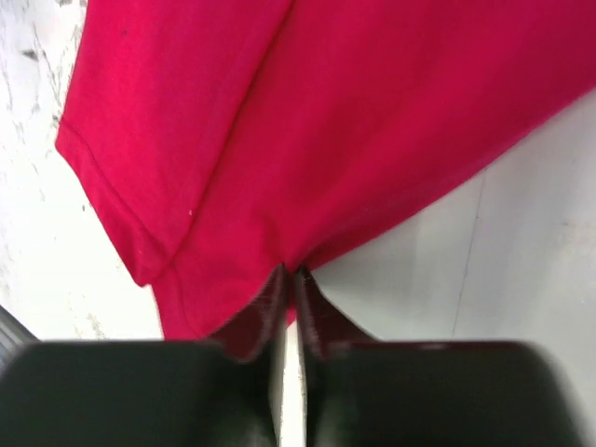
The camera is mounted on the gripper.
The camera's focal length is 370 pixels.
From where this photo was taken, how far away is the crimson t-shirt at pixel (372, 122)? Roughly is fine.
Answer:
The crimson t-shirt at pixel (372, 122) sits about 12 centimetres away.
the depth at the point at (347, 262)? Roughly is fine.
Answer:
Looks like 14 centimetres.
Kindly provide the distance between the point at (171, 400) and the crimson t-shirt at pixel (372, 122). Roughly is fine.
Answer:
About 10 centimetres apart.
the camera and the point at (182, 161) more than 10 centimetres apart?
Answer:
Yes
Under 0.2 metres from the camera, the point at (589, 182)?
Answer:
Yes
